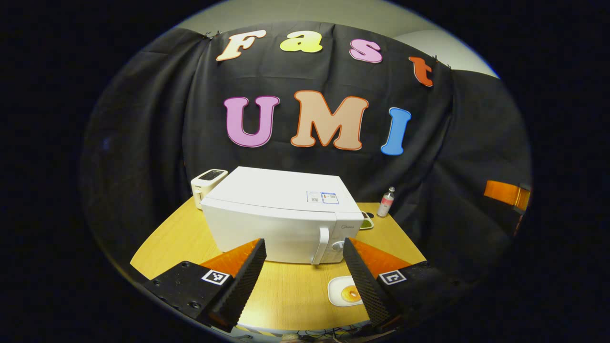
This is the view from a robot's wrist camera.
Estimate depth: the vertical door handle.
32.1 centimetres
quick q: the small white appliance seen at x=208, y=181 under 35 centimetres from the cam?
No
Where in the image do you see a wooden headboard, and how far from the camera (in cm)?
Not in this picture
